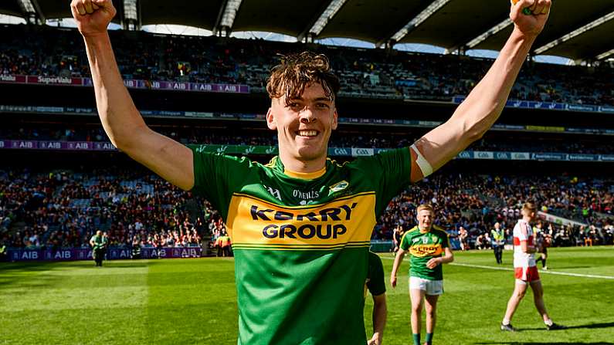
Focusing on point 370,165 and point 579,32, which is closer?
point 370,165

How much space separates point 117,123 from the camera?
7.41 feet

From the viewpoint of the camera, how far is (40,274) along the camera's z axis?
63.7 feet

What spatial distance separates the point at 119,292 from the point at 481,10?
3662 cm

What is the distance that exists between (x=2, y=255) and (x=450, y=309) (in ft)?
84.9

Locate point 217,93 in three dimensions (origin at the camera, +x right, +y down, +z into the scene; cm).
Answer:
(-758, -673, 4288)

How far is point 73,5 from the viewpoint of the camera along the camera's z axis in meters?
2.13

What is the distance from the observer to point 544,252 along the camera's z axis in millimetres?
17484

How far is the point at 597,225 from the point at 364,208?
43262 millimetres

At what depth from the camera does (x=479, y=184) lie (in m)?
45.6

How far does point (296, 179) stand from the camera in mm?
2541

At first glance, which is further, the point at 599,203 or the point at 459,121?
the point at 599,203

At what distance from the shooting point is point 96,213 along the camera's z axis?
34406mm

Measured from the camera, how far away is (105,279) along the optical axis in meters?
17.4

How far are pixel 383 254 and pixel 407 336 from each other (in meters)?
21.6

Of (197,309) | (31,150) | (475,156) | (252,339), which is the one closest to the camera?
(252,339)

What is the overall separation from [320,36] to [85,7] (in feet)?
153

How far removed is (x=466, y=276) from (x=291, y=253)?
590 inches

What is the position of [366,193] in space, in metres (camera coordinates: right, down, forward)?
(0.30, 0.11, 2.59)

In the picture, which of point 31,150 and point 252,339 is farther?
point 31,150

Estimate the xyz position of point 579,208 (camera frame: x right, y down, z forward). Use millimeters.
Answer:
(22870, 3045, 42531)

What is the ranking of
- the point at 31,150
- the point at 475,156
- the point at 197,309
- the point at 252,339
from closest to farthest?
the point at 252,339
the point at 197,309
the point at 31,150
the point at 475,156

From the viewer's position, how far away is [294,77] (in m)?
2.45
